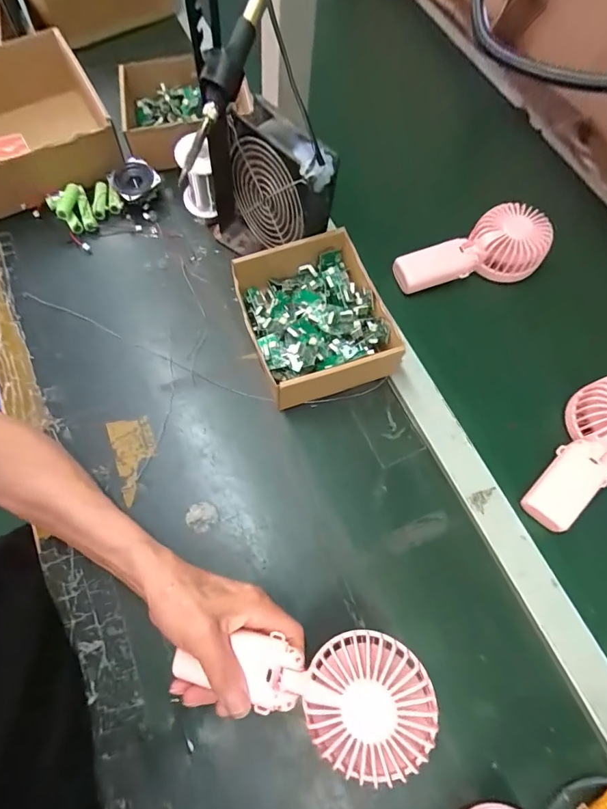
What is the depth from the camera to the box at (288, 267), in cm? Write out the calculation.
Edges: (294, 242), (343, 392)
Real size parallel to the image plane ≈ 17.3 cm
Size in the image = √((343 - 294)² + (392 - 242)²) = 158 px
Focal length ≈ 400 px
Distance = focal length × real size / size in the image = 400 × 17.3 / 158 = 43.8 cm
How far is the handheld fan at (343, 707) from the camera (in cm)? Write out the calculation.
Edges: (178, 650), (401, 782)
Real size parallel to the image plane ≈ 18.4 cm
Size in the image = √((401 - 178)² + (782 - 650)²) = 259 px
Distance = focal length × real size / size in the image = 400 × 18.4 / 259 = 28.4 cm
